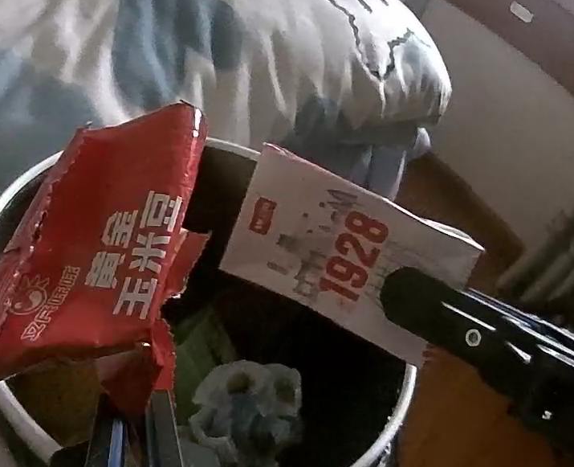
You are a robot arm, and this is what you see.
In terms of distance from the camera, does the point at column 228, row 126 exceed the point at column 189, row 171? (Y/N)
=> Y
Determine whether the point at column 417, row 263 or the point at column 496, row 444 is closer to the camera.
=> the point at column 417, row 263
Report the depth value at the point at column 433, row 98.
=> around 53.0cm
The point at column 11, row 336 closer than the point at column 173, row 164? (Y/N)
=> Y
